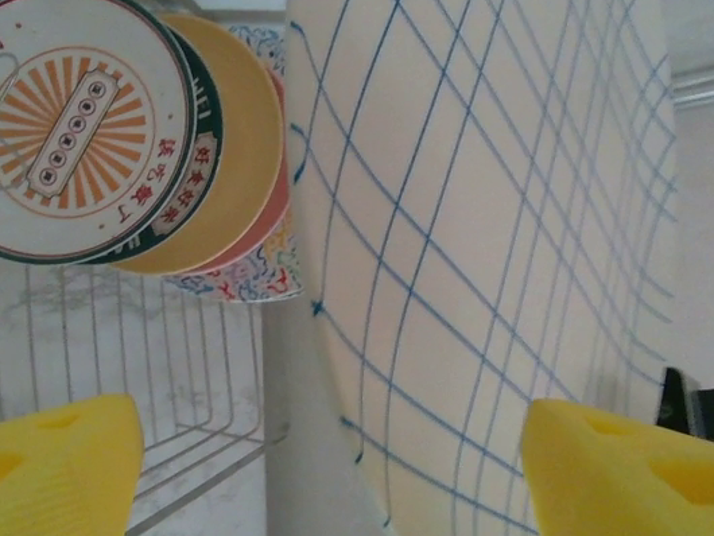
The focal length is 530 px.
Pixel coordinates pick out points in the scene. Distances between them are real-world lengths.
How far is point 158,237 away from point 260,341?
1.327 ft

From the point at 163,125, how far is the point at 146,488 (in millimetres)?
348

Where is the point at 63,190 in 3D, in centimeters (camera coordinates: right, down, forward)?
(-18.6, -4.9, 32.2)

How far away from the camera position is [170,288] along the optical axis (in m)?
0.554

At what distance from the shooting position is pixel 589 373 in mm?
204

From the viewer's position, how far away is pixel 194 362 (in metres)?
0.580

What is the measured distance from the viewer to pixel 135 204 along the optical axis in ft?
1.039

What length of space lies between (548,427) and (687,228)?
66.3cm

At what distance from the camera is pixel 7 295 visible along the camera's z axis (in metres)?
0.374

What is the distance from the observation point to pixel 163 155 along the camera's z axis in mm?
319

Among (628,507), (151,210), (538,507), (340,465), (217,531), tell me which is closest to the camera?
(628,507)

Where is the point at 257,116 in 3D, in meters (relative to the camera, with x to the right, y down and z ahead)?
(-0.071, -0.109, 0.375)

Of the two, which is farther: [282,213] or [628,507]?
[282,213]

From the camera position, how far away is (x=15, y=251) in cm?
31.0

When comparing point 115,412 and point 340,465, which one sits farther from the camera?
point 340,465

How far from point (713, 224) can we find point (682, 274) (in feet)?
0.221

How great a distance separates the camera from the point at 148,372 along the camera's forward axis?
0.507 metres

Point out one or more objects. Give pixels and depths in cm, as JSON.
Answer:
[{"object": "sunburst plate", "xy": [53, 142], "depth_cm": 32.3}, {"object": "yellow plate", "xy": [241, 128], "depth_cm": 37.2}]
